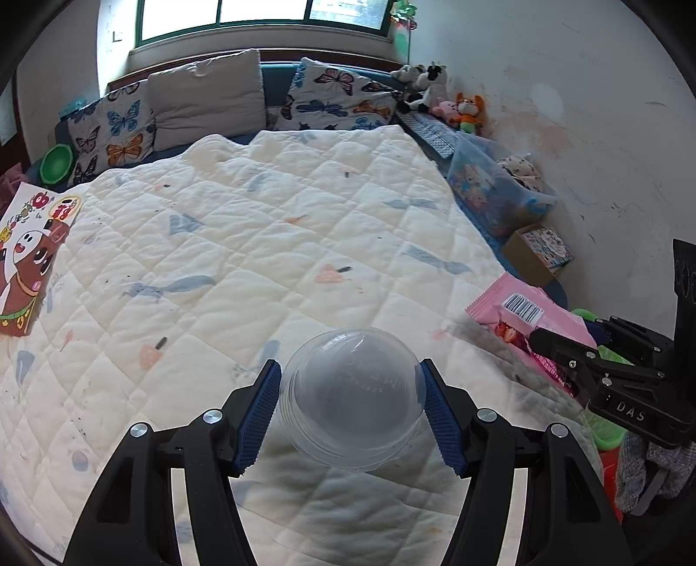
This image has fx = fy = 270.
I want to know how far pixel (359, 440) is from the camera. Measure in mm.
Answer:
Somewhere near 103 mm.
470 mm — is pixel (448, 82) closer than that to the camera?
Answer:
no
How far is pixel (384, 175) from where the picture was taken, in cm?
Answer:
I'd say 38.3 cm.
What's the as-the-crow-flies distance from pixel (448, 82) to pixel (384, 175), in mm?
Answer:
Roughly 1365 mm in a straight line.
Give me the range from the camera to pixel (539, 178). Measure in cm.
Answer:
Roughly 76.2 cm from the viewpoint.
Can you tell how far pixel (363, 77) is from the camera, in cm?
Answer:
Estimated at 110.9 cm.
